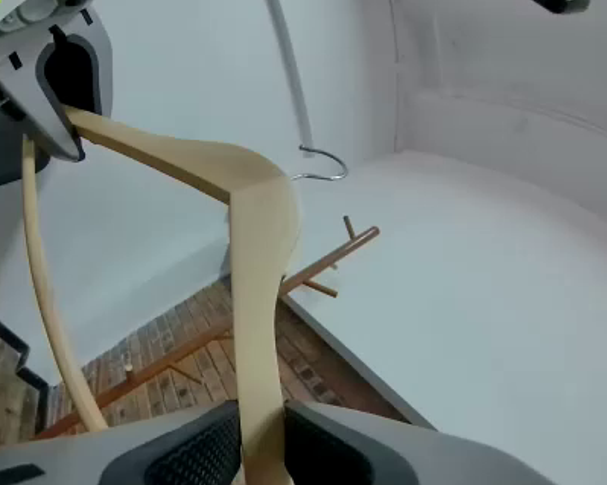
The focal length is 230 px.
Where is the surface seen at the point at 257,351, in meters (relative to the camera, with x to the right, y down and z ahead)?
(-0.021, 0.051, 0.098)

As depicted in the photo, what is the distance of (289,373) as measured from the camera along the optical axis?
0.666 metres

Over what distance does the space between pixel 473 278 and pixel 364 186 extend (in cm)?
85.0

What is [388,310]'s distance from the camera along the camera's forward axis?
644 millimetres

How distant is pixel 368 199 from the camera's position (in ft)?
4.030

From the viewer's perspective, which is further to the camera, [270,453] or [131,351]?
[131,351]

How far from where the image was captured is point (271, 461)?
7.6cm

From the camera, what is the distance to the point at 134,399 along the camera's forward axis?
60.9 cm

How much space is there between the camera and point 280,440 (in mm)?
81

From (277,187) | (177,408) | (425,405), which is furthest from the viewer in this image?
(177,408)

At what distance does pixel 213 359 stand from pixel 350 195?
1.083m

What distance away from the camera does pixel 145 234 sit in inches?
36.74

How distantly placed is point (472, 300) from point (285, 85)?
1329mm

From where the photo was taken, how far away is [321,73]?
126.9cm

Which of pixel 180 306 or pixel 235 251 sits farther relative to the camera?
pixel 180 306

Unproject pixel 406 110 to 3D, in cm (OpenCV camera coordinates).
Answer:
(81.1, -104.2, 168.2)

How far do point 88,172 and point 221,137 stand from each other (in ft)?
2.082

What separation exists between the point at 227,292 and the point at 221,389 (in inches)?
19.62

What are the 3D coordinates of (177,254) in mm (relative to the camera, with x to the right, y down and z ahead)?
(-622, 45, 1035)

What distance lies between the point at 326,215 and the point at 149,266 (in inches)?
35.70

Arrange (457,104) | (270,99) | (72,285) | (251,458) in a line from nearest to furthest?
(251,458) < (72,285) < (270,99) < (457,104)

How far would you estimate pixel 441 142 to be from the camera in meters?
1.590

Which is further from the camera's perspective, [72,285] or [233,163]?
[72,285]
